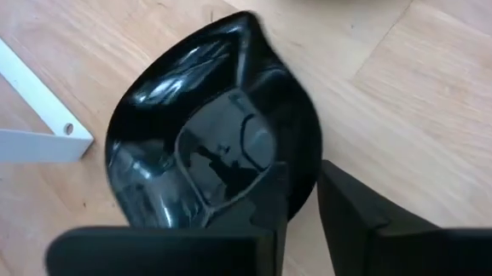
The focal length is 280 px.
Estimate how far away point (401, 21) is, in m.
0.123
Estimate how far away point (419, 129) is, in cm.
11.3
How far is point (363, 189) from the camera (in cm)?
7.8
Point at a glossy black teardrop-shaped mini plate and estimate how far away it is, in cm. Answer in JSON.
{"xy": [214, 119], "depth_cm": 12.3}
